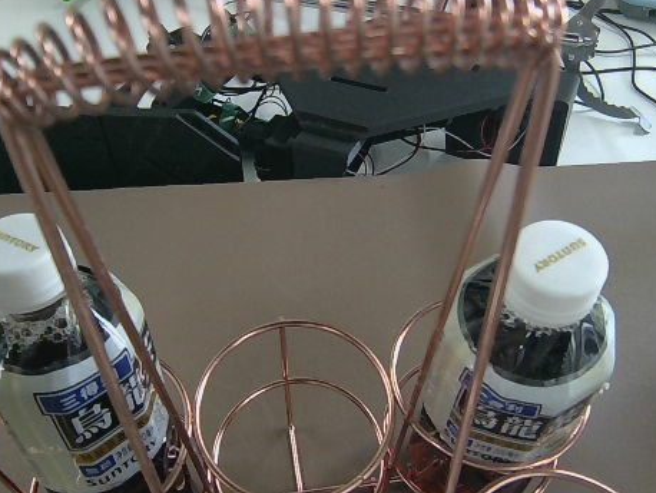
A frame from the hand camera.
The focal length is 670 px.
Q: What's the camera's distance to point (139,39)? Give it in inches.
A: 33.3 inches
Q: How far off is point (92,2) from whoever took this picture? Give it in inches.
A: 35.7 inches
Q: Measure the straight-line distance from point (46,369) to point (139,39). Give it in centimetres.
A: 71.1 centimetres
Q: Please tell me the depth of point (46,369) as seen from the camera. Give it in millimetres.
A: 219 millimetres
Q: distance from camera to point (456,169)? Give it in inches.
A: 21.3 inches
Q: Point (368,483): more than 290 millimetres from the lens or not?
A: yes
